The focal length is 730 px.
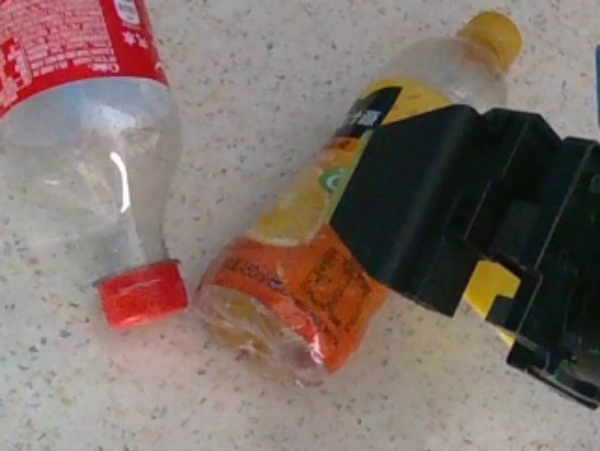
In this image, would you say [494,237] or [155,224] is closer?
[494,237]

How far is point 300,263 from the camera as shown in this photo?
0.26 meters

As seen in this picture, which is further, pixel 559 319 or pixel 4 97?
pixel 4 97

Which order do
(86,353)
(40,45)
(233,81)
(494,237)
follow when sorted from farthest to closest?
(233,81) → (86,353) → (40,45) → (494,237)

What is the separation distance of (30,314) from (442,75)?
0.19 m

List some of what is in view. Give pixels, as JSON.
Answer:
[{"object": "clear Coca-Cola bottle", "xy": [60, 40]}]

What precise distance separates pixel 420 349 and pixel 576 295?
0.425ft

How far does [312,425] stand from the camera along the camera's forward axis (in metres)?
0.30

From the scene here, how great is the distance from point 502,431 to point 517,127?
0.18 metres

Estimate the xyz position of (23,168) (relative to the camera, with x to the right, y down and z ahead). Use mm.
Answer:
(-103, -21, 289)

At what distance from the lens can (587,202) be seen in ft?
0.68

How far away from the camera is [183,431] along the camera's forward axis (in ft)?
0.94

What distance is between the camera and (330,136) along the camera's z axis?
1.057 feet

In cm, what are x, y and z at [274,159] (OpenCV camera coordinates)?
(-1.1, -3.0, 33.9)

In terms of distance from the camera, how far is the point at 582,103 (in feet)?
1.36

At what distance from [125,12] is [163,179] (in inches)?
2.44

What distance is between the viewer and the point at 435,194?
0.21m

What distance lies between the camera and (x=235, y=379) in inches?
11.77
